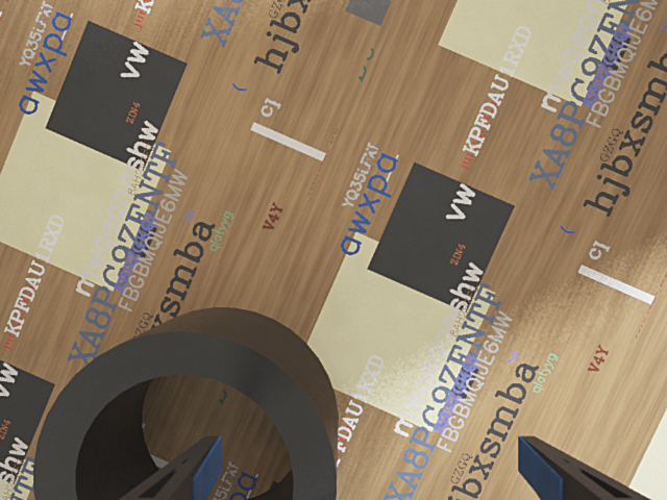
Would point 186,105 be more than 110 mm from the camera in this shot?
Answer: Yes.
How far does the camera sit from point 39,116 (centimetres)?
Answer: 18.9 cm.
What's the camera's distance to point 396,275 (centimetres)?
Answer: 18.8 cm.
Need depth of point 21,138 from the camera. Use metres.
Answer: 0.190 m.
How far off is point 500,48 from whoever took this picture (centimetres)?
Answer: 18.3 cm.
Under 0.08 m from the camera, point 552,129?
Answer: No.
